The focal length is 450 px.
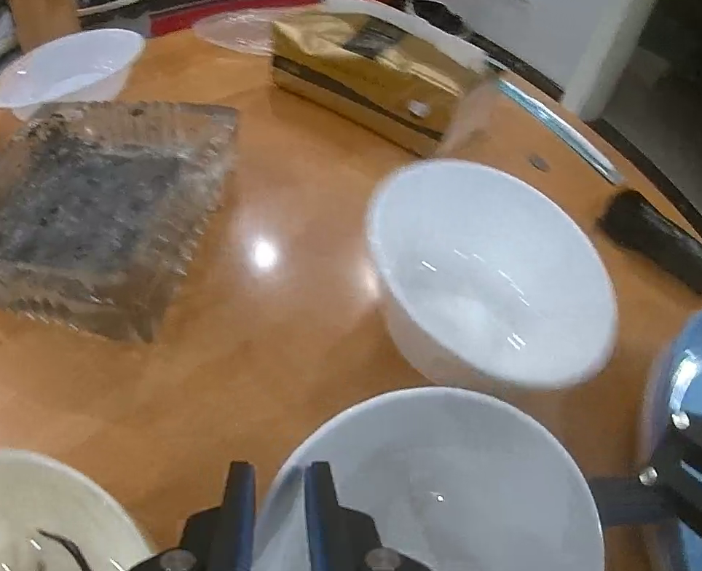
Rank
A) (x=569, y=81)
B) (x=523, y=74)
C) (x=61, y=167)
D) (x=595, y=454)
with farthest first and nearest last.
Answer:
(x=523, y=74) > (x=569, y=81) > (x=61, y=167) > (x=595, y=454)

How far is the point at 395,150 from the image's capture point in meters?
0.32

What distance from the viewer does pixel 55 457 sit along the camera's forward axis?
6.05 inches

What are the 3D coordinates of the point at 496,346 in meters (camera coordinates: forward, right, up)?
(0.221, 0.076, -0.029)

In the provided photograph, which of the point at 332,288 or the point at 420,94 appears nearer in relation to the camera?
the point at 332,288

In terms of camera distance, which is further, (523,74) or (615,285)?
(523,74)

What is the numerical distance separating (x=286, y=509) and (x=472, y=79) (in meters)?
0.28

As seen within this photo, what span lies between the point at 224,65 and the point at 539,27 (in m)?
1.49

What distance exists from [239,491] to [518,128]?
39.2cm

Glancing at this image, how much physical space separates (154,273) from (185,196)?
44 mm

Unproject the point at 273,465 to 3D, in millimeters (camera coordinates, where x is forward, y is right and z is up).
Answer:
(173, -31, -74)

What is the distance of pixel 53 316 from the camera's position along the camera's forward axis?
183mm

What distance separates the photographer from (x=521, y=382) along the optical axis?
5.86 inches

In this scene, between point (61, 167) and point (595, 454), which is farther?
point (61, 167)

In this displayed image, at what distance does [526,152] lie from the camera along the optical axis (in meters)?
0.36

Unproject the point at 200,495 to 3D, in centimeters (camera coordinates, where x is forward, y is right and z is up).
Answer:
(15.9, -6.0, -8.5)

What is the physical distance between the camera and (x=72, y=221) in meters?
0.23

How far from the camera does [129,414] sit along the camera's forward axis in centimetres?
17.3

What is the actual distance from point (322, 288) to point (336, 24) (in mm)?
208

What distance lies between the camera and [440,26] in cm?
150.6

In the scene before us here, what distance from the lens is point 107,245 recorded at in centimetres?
21.8

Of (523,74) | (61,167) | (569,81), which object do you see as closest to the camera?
(61,167)

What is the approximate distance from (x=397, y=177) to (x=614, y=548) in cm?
21.5
